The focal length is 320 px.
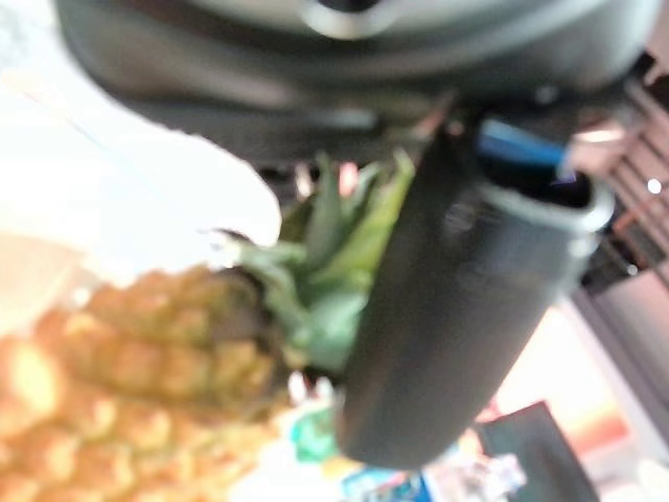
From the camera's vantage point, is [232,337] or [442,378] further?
[232,337]

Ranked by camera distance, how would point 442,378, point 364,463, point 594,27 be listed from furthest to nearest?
point 364,463
point 442,378
point 594,27

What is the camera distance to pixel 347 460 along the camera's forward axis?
0.284 feet

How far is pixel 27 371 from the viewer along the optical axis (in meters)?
0.091

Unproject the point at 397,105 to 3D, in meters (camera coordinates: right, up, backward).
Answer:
(0.007, 0.025, -0.050)

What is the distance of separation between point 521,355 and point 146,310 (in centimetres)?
10.9

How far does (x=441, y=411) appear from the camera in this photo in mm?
68

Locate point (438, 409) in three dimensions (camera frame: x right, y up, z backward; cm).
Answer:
(1.9, -3.1, -6.8)

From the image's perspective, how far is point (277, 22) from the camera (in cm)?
4.0

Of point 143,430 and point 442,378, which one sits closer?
point 442,378

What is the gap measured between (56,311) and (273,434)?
8.5cm

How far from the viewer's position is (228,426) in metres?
0.100

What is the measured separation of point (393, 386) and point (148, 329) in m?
0.083

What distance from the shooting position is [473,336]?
0.181 ft

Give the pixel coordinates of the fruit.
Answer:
[127,346]

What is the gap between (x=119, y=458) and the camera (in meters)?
0.094

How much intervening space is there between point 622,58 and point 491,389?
6.0 centimetres

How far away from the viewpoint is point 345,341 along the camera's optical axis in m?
0.100
